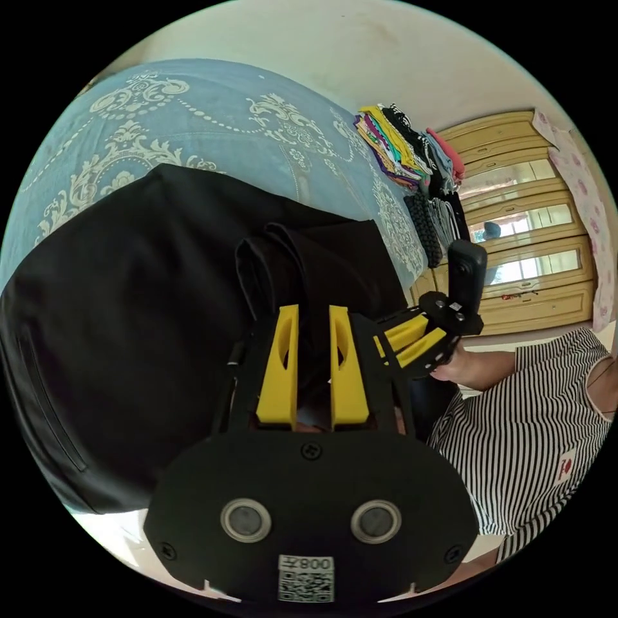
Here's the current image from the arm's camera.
In this image, the depth of the surface at (174, 420) is roughly 6.0 inches.
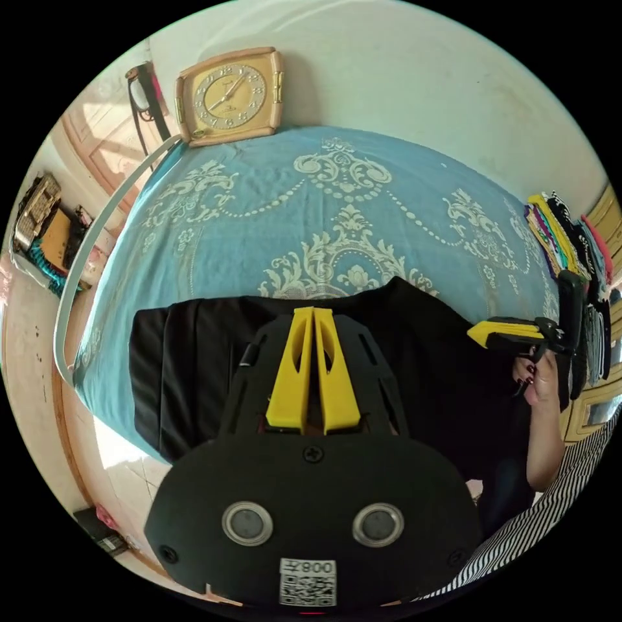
In this image, the depth of the surface at (260, 251) is roughly 14.5 inches.
